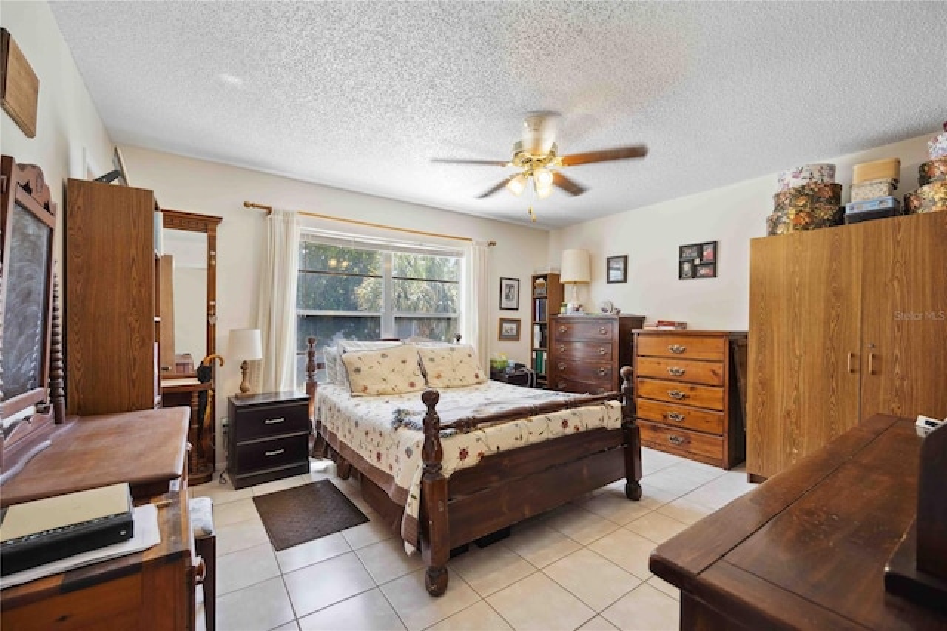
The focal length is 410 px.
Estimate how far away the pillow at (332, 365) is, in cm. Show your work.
Edge pixels: (329, 346), (336, 384)
Real size ≈ 34.1 cm
Apparent size = √((336 − 329)² + (384 − 346)²) = 39 px
Depth = focal length × real size / apparent size = 410 × 34.1 / 39 = 358.5 cm
